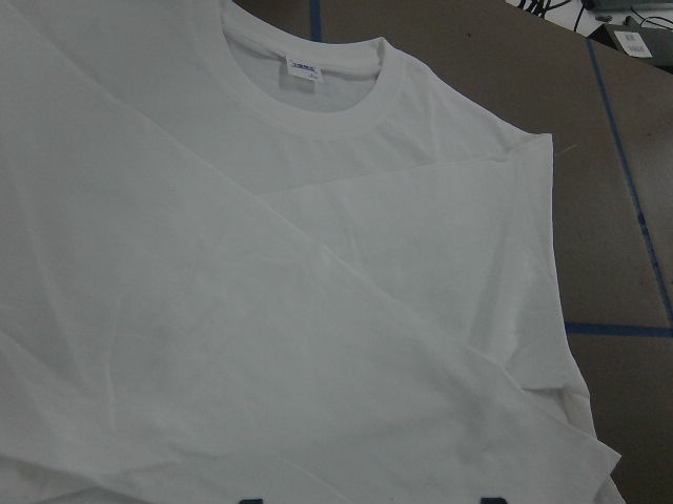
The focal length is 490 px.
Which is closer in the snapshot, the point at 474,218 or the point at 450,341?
the point at 450,341

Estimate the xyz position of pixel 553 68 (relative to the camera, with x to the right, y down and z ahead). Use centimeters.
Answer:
(26.1, -22.5, 58.8)

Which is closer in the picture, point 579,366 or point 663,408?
point 579,366

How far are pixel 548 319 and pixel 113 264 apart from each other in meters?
0.340

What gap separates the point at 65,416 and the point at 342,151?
262 millimetres

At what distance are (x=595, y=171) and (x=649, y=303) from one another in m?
0.155

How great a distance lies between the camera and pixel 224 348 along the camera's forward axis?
0.296m

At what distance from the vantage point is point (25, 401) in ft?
0.797

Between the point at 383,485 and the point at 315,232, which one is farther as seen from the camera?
the point at 315,232

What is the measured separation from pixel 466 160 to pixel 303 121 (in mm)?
163

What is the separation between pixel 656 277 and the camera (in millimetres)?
527

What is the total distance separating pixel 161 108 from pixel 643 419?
1.574 feet

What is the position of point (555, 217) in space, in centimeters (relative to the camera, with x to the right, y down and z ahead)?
(21.8, -3.7, 48.9)

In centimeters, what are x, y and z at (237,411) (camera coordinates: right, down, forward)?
(-5.8, 9.1, 28.6)

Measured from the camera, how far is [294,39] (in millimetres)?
415

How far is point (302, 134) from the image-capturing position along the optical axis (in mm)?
382

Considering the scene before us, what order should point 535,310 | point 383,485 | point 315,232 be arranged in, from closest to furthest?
point 383,485, point 315,232, point 535,310

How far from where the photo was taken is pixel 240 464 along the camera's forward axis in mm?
277

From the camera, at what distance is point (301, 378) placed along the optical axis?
310 mm

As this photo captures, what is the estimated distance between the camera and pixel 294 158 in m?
0.371

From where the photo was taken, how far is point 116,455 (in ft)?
0.827

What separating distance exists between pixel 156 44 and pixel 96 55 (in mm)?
43

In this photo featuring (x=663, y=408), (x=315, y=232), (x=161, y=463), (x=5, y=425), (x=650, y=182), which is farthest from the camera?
(x=650, y=182)
